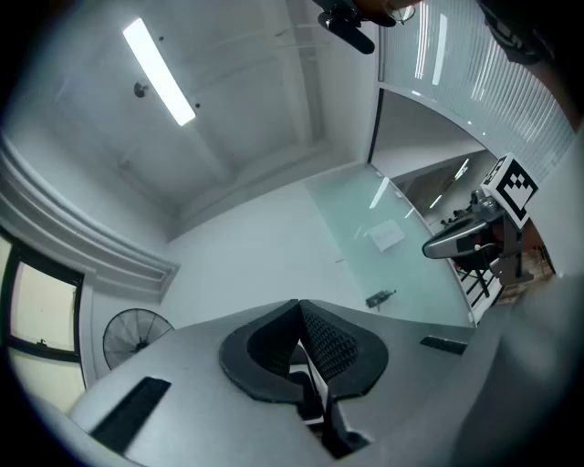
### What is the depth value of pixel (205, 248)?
It's 1.53 meters away.

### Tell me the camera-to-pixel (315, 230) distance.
Somewhere near 1.35 meters.

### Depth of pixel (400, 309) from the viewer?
Close to 0.86 meters.

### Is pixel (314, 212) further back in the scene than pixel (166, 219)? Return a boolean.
false

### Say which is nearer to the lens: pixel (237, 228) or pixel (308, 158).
Should be pixel (237, 228).

